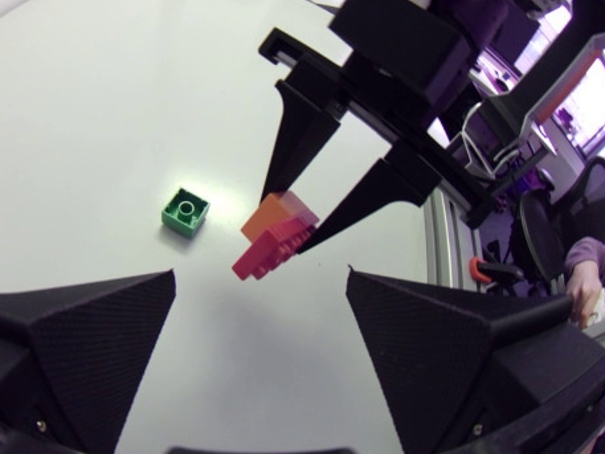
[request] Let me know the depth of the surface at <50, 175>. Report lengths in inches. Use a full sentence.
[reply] The camera sees the surface at <50, 175> at a depth of 8.4 inches.
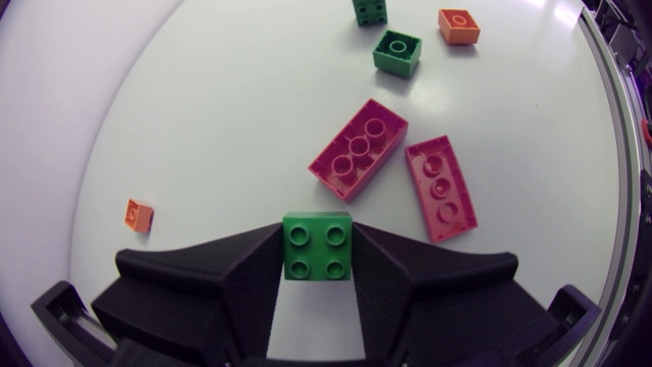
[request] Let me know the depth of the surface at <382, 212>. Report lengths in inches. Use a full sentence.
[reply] The camera sees the surface at <382, 212> at a depth of 5.7 inches.
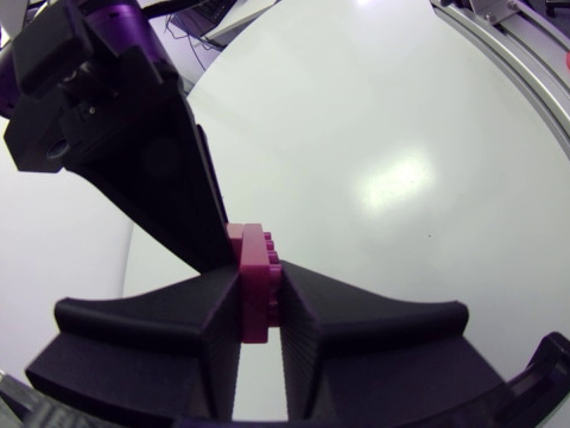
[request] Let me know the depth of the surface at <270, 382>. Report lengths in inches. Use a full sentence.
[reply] The camera sees the surface at <270, 382> at a depth of 9.6 inches.
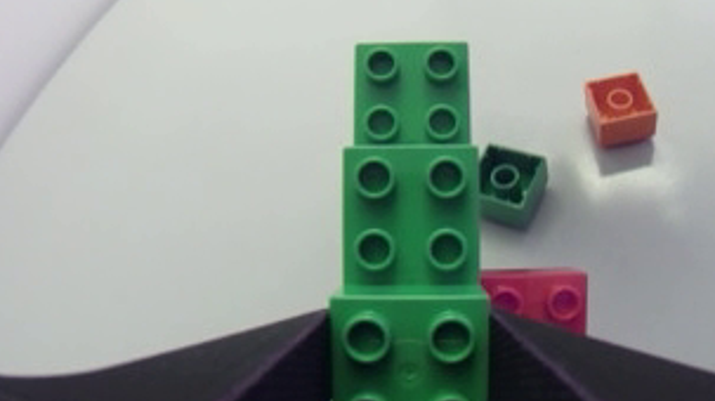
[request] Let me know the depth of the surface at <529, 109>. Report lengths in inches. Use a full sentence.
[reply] The camera sees the surface at <529, 109> at a depth of 11.4 inches.
